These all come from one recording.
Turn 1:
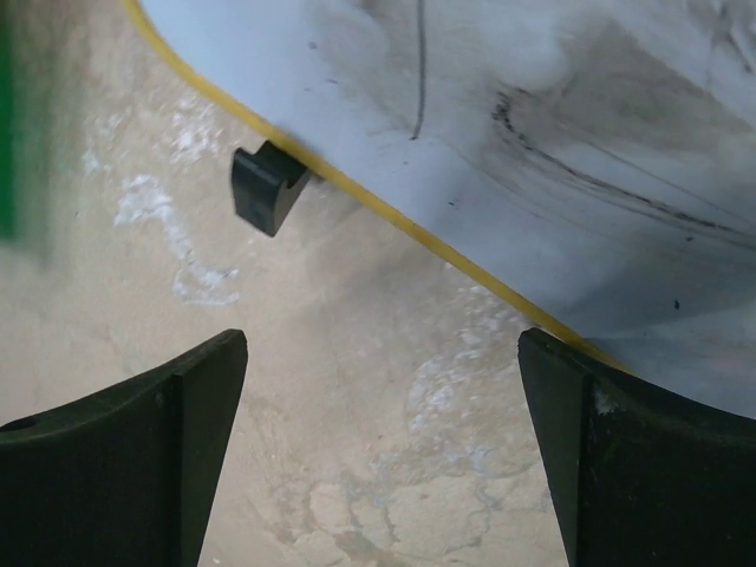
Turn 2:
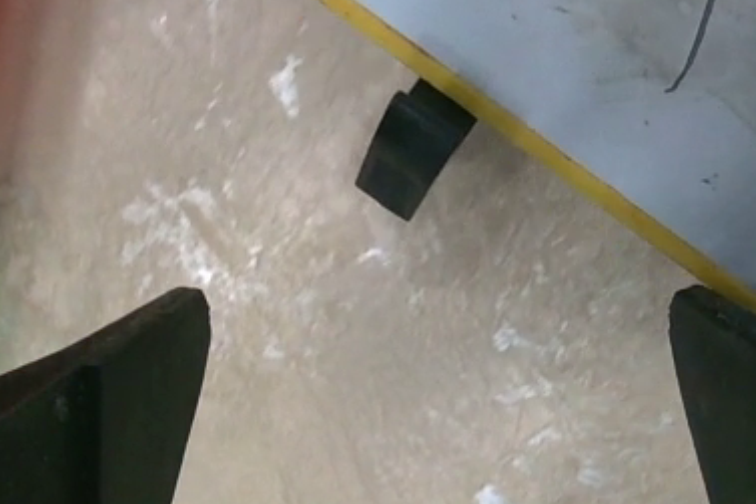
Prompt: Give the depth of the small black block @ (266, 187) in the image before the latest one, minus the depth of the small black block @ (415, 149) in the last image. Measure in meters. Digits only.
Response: -0.026

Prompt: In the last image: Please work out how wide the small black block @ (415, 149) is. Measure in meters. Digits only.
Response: 0.015

